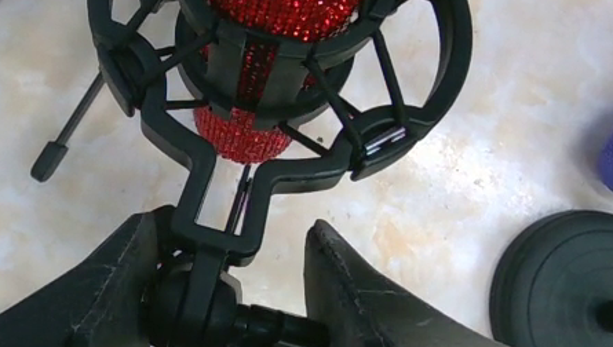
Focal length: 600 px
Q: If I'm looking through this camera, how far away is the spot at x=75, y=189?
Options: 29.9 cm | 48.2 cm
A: 29.9 cm
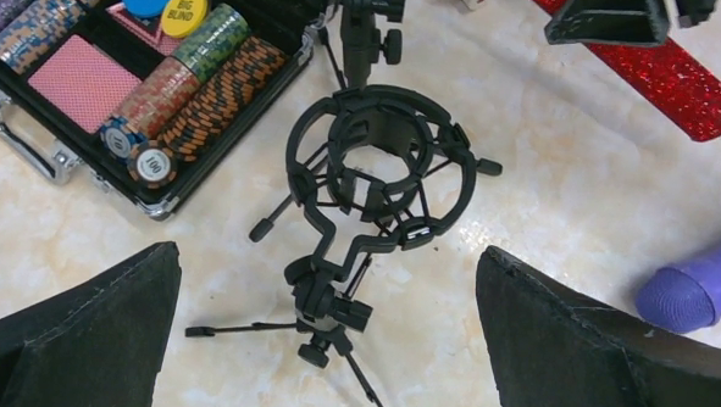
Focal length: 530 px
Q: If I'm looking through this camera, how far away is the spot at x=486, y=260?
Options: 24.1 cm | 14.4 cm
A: 14.4 cm
